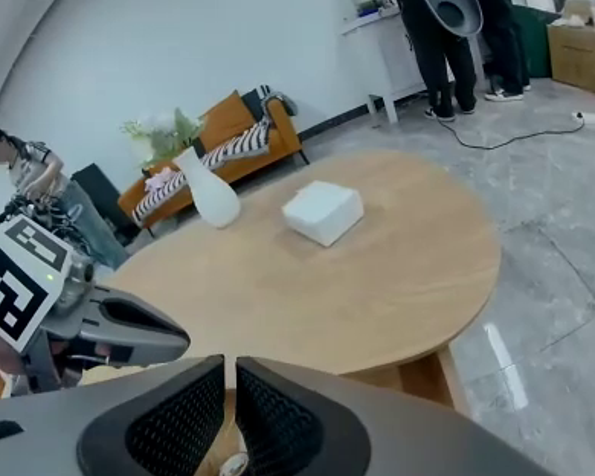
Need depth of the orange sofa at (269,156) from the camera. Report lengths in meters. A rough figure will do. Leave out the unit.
1.6

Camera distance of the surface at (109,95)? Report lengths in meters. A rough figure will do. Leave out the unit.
1.6

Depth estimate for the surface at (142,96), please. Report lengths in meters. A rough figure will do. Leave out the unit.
1.7

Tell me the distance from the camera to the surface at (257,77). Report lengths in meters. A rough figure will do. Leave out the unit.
1.8

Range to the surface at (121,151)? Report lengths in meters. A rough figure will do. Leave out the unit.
2.0

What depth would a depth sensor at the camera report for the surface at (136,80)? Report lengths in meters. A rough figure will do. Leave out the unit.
1.6

